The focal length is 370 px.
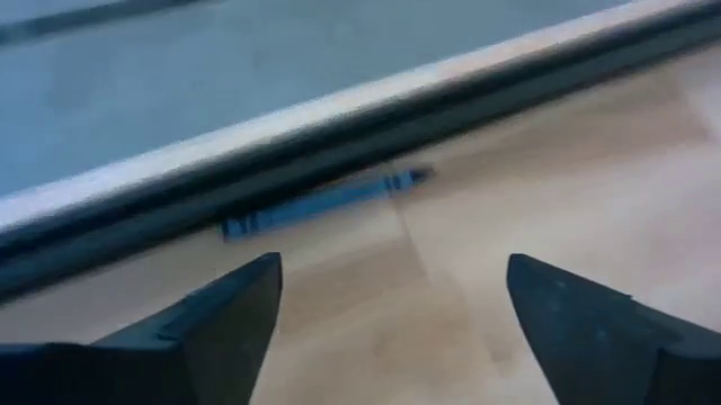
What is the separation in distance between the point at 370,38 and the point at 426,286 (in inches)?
5.28

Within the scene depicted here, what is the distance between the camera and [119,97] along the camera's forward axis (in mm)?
173

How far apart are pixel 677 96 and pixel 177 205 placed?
0.25 metres

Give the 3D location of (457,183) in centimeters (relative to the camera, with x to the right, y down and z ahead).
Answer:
(4.2, -1.0, 16.4)

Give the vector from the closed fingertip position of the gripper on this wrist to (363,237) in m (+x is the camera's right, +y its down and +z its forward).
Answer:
(-0.010, -0.006, 0.043)

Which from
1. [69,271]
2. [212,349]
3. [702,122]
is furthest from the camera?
[702,122]

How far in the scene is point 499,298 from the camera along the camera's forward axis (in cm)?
15.0

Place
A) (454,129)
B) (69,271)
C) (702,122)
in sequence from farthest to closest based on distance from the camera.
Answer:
(702,122), (454,129), (69,271)

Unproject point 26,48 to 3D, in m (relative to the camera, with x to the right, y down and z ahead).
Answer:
(-0.165, -0.077, 0.178)

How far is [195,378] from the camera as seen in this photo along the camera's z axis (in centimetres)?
6.2

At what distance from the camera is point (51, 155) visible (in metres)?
0.16

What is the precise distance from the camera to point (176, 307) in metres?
0.07

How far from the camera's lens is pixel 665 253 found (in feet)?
0.54

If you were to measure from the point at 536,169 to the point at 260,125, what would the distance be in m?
0.13

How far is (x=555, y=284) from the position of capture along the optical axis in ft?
0.28

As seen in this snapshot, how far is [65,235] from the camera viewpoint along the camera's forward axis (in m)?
0.13

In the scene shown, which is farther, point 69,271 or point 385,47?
point 385,47

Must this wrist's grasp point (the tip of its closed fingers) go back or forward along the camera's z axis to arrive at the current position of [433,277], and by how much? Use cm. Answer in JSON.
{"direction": "forward", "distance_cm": 4.0}

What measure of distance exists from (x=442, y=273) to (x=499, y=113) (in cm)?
8.0

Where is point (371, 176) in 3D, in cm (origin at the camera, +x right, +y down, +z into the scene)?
(0.3, -1.3, 16.0)

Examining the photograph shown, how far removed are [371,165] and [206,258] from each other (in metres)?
0.08

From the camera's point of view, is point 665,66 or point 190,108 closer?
point 190,108

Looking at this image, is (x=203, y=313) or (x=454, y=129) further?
(x=454, y=129)

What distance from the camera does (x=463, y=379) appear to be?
13.8 cm

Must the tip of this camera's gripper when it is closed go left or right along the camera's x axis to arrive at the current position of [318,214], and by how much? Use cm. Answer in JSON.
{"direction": "left", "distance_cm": 2.9}

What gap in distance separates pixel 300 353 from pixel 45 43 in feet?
0.64

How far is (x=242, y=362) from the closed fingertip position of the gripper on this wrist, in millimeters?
50
